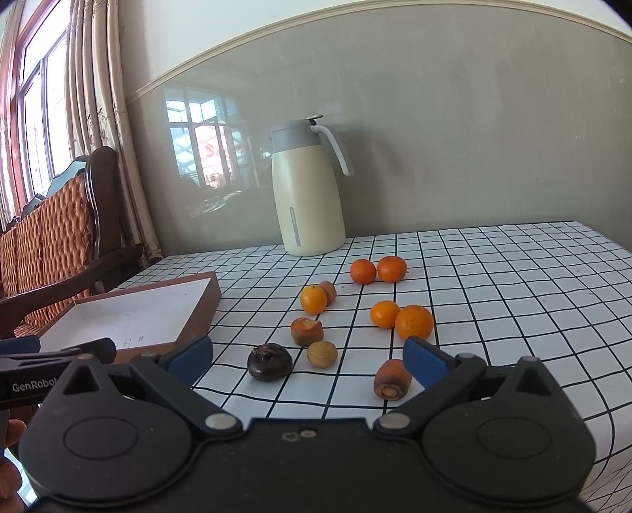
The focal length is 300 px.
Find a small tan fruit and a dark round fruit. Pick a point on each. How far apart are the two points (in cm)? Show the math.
Small tan fruit: at (321, 353), depth ≈ 26.8 cm
Dark round fruit: at (271, 362), depth ≈ 26.6 cm
Difference in the image plane ≈ 4.8 cm
Depth difference = 26.8 - 26.6 = 0.2 cm
Total distance = sqrt(difference in the image plane^2 + depth difference^2) = sqrt(4.8^2 + 0.2^2) = 4.8 cm
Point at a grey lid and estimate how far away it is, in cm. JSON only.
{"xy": [292, 134], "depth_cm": 52.7}
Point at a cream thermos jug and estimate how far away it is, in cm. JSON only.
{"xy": [303, 180], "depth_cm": 55.1}
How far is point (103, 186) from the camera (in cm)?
71.7
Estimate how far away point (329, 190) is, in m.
0.571
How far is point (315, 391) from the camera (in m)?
0.248
